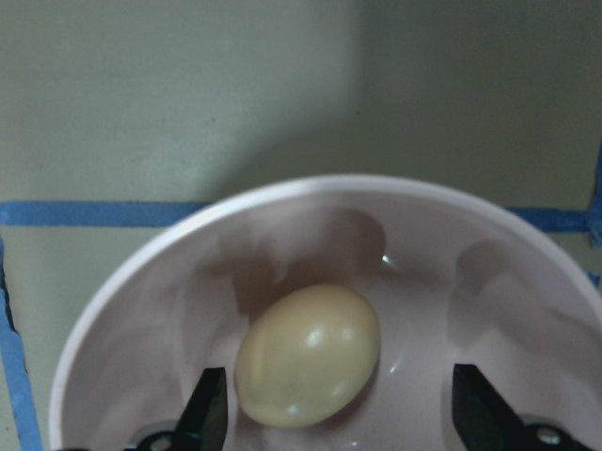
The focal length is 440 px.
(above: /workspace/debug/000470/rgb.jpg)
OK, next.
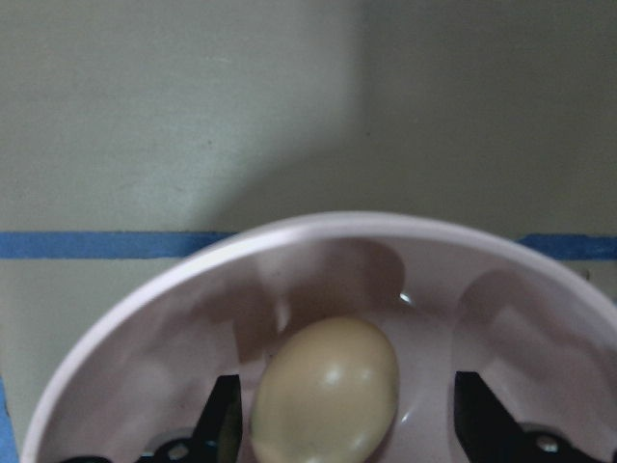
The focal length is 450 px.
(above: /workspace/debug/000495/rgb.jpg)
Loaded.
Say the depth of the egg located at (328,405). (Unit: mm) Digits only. 130
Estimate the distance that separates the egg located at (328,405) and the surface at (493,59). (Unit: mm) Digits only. 118
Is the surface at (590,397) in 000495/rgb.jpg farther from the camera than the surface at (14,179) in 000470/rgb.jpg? No.
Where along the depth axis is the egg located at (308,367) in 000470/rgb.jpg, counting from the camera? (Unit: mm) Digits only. 141
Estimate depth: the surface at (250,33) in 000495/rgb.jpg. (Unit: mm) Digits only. 137
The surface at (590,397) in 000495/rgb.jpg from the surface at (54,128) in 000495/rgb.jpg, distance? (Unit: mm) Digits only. 174
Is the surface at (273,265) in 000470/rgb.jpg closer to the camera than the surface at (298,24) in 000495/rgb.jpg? No.
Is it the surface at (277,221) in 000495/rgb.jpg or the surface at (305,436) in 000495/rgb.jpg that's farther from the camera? surface at (277,221) in 000495/rgb.jpg
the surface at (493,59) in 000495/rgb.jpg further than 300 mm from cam No.
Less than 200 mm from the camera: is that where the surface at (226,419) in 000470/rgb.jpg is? Yes.
